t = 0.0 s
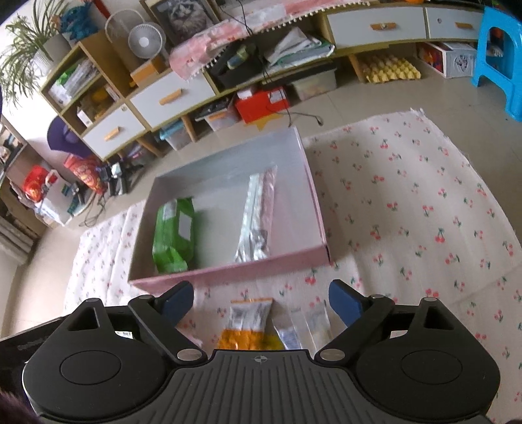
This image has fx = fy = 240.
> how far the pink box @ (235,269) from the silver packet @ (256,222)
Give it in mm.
60 millimeters
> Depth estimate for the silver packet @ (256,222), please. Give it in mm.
271 millimeters
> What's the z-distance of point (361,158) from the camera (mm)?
306 millimeters
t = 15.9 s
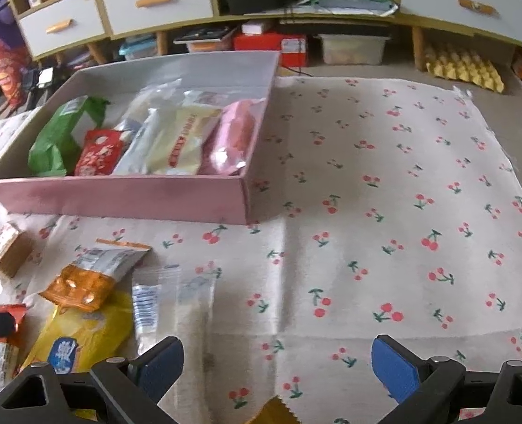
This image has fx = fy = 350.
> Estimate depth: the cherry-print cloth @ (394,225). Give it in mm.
229 millimeters
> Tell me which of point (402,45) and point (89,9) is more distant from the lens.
point (402,45)
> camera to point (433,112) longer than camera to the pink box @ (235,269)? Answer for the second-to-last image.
yes
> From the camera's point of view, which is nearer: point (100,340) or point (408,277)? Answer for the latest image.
point (100,340)
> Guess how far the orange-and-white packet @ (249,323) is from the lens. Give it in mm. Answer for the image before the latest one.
225 millimeters
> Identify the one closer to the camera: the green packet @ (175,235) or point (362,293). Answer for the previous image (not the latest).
point (362,293)
